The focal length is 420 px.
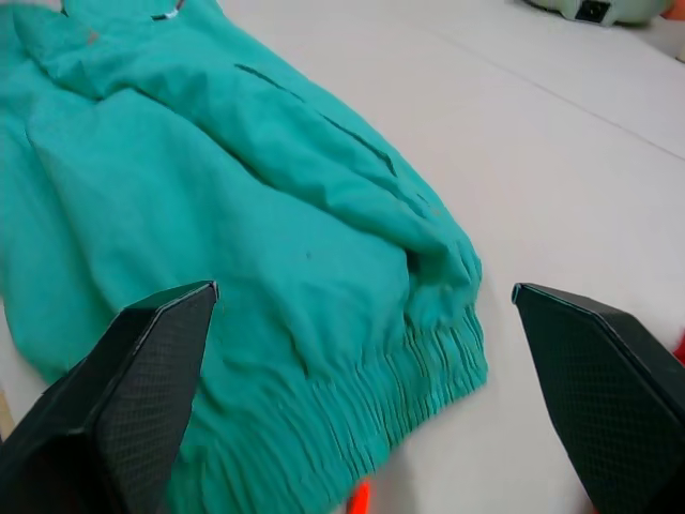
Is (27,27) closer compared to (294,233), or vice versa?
(294,233)

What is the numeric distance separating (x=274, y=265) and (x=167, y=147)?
91mm

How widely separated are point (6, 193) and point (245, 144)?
10.6cm

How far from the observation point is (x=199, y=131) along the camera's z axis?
0.20 metres

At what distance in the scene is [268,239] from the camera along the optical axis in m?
0.15

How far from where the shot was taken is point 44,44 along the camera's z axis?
10.00 inches

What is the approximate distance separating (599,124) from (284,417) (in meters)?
0.32

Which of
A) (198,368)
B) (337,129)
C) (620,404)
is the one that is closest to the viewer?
(620,404)

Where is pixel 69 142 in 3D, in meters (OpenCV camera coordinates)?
(-0.129, -0.051, 0.195)

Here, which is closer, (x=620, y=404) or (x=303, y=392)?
(x=620, y=404)

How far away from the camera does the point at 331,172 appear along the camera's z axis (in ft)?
0.61

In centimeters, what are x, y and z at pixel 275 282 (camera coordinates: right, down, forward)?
(-2.2, 0.9, 13.6)

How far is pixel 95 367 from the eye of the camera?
6.1 cm

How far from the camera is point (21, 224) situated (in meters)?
0.17

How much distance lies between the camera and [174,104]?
0.22 meters

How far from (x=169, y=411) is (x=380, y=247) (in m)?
0.10

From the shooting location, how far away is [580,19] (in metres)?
0.49

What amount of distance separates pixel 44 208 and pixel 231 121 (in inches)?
3.56

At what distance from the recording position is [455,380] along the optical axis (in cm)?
14.1

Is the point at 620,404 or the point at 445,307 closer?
the point at 620,404

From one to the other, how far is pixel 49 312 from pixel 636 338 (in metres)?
0.17

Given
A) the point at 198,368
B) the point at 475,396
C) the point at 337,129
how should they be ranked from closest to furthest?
the point at 198,368
the point at 475,396
the point at 337,129

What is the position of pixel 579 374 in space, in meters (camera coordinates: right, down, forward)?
(0.043, 0.022, 0.076)
